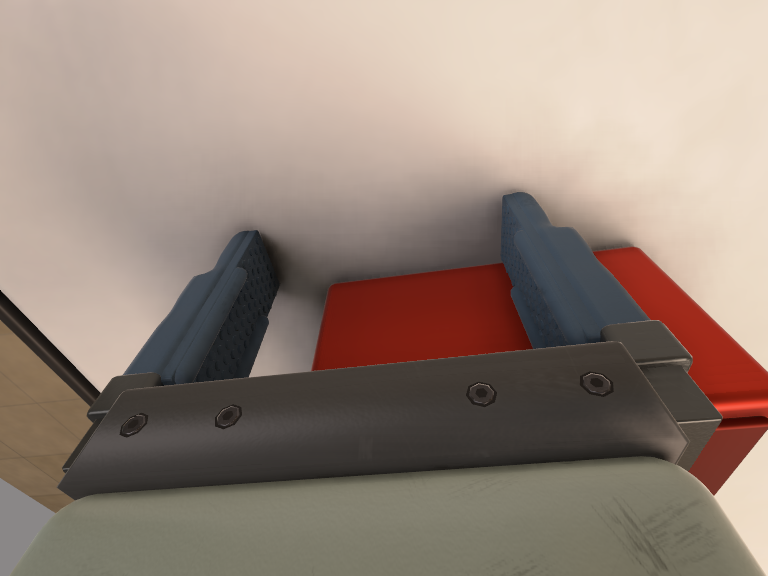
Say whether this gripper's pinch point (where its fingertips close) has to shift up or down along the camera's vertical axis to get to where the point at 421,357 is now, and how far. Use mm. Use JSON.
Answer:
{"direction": "down", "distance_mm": 41}

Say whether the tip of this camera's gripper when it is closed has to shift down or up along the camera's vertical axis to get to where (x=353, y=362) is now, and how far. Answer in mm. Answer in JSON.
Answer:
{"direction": "down", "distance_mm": 43}

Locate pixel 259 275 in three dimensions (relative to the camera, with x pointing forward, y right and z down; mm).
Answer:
(145, -48, -5)

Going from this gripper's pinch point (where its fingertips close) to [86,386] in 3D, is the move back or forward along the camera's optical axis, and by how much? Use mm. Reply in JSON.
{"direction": "forward", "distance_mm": 61}

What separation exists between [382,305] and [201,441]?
90mm

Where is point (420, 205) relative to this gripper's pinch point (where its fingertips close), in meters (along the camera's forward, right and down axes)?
(-0.010, 0.015, -0.013)

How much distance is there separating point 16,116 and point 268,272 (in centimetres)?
9.5

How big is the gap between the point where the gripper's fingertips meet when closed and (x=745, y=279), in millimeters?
158

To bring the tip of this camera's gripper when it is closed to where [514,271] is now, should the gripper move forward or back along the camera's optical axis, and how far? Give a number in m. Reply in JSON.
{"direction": "back", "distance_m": 0.019}

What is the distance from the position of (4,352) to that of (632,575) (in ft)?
5.946

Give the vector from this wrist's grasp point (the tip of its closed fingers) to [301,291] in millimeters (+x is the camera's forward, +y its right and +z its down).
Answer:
(15, -36, 20)

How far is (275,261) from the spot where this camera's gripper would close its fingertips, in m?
0.046

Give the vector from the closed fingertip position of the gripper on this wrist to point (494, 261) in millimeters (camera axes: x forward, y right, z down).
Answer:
(5, 47, 7)

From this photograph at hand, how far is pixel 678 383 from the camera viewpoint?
2.66 inches

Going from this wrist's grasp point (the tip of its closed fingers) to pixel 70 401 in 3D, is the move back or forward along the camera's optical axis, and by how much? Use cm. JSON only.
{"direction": "forward", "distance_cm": 128.2}

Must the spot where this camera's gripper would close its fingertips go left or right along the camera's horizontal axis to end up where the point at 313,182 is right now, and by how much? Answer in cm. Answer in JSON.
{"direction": "left", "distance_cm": 2.5}

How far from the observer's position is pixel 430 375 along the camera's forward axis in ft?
0.214

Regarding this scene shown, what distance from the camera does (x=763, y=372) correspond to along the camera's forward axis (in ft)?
0.322

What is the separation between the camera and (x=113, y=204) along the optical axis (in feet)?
0.470

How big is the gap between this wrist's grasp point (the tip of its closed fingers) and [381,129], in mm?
44
